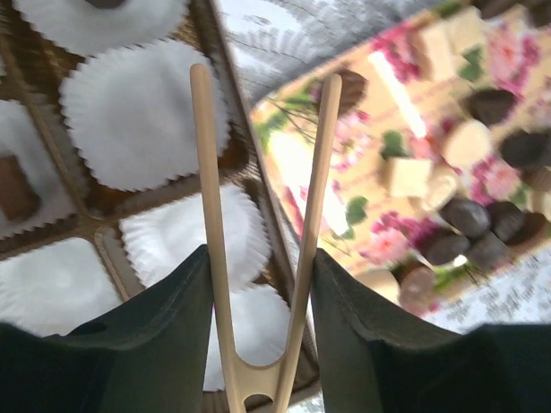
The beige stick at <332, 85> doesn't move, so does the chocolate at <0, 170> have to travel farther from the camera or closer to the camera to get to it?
closer
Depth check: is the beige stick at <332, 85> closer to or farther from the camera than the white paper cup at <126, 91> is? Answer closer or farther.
closer
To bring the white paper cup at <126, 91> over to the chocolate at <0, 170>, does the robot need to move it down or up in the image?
down
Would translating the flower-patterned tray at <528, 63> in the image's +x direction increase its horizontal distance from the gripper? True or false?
true
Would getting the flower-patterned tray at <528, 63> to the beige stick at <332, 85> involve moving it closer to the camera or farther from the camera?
closer
